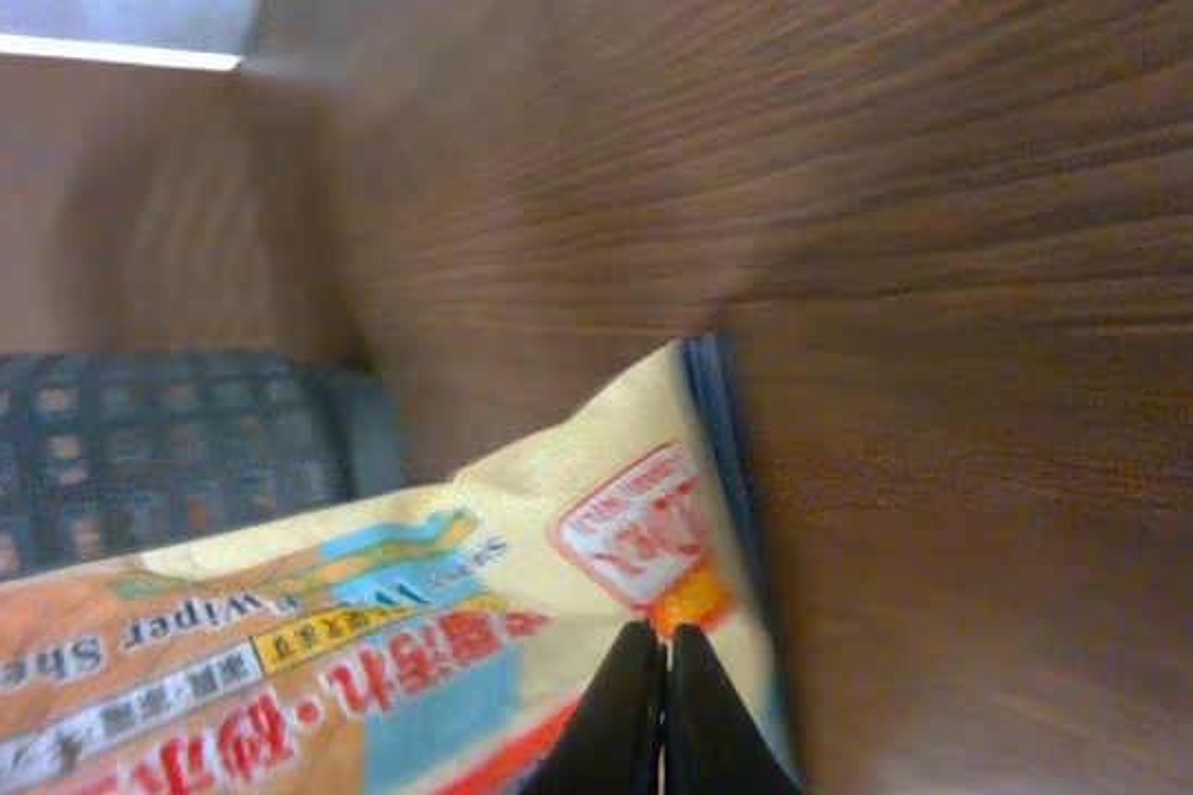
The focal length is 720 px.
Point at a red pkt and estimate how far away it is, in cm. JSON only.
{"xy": [632, 533], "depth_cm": 15.7}
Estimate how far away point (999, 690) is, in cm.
11.7
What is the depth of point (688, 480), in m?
0.16
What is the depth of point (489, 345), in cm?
27.1
